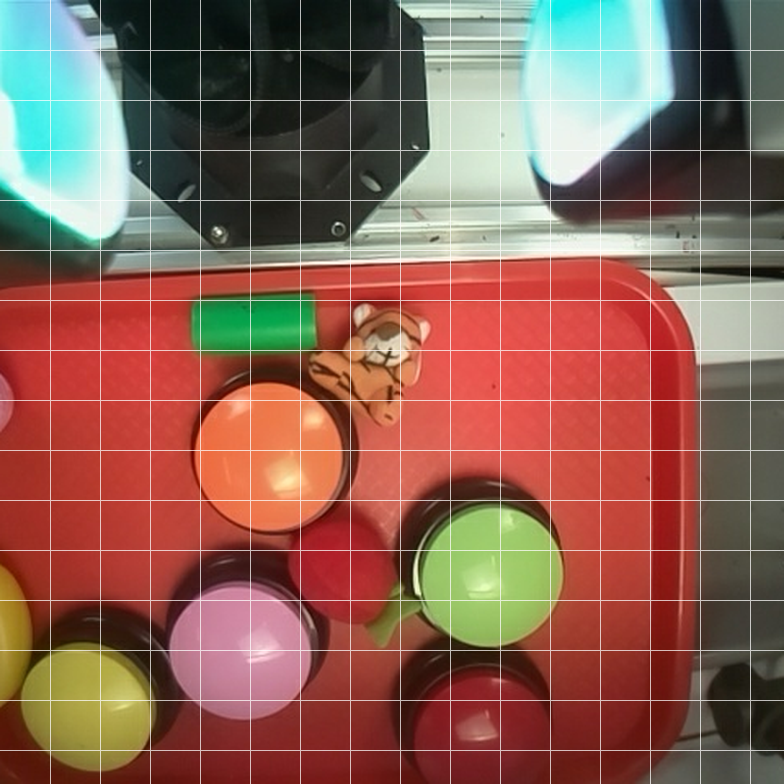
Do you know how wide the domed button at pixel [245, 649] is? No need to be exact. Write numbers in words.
eight centimetres
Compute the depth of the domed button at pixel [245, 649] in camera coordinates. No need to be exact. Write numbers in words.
twenty-seven centimetres
